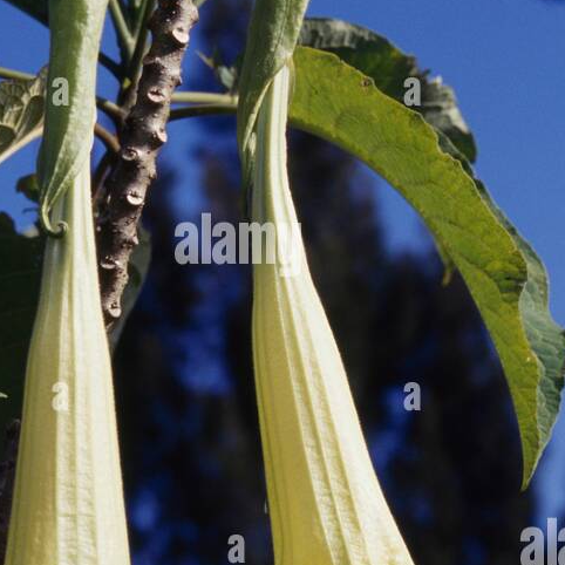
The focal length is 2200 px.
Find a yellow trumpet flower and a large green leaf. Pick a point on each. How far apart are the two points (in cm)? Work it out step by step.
Yellow trumpet flower: at (341, 559), depth ~ 55.7 cm
Large green leaf: at (450, 225), depth ~ 66.2 cm
Offset across the image ~ 9.6 cm
Depth offset = 66.2 - 55.7 = 10.5 cm
Distance = sqrt(offset across the image**2 + depth offset**2) = sqrt(9.6**2 + 10.5**2) = 14.2 cm
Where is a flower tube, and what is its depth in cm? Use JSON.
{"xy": [66, 496], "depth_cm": 54.1}
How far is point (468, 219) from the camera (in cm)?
65.7
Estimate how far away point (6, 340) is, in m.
0.767
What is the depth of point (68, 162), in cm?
56.0
